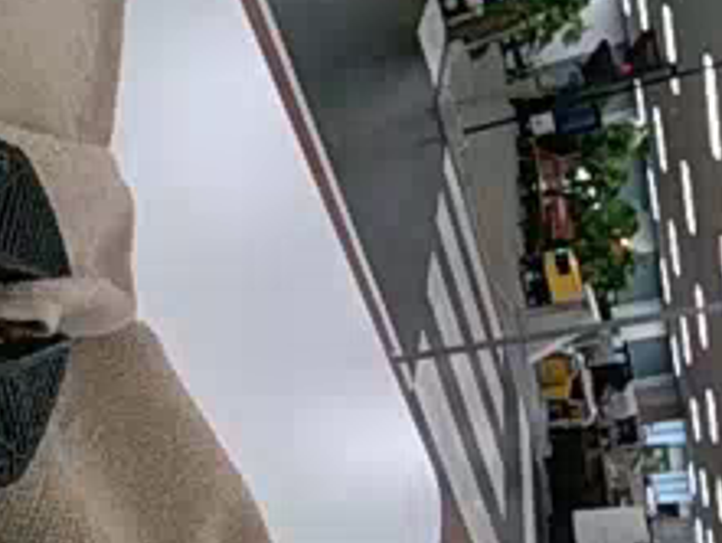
The spot at pixel (83, 436) is at a depth of 25cm.
Seen from the camera, the spot at pixel (488, 37) lies at a depth of 844cm.
The direct distance between the spot at pixel (227, 335) and the spot at pixel (83, 436) works out to 15cm.
Between the spot at pixel (481, 482) and the spot at pixel (655, 351), the more distant from the lens is the spot at pixel (655, 351).
In terms of distance to the camera, between the spot at pixel (227, 335) and the spot at pixel (393, 63) the larger belongs to the spot at pixel (393, 63).
